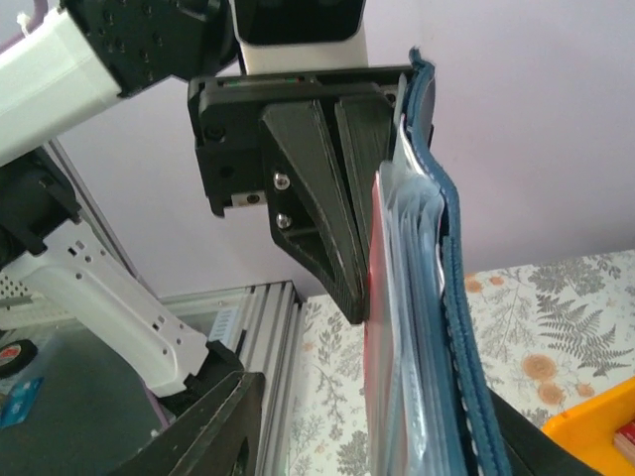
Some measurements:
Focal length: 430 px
How far left/right must the TCP travel to sit in line with the orange tray at pixel <581, 428>? Answer: right: 22.7 centimeters
How much farther forward along the approach axis is the orange tray at pixel <581, 428> than the fingertips? Answer: 23.5 centimeters
